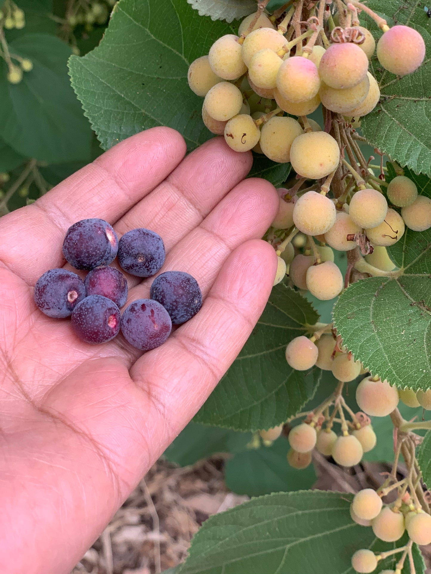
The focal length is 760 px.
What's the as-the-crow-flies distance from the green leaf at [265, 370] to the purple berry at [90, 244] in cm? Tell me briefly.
I'd say 8.7 cm.

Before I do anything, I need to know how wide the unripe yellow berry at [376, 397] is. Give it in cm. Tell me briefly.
Approximately 1.6 cm.

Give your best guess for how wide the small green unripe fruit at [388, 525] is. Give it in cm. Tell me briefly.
1.3 cm wide.

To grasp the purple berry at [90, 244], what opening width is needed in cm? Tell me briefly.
Approximately 1.9 cm.

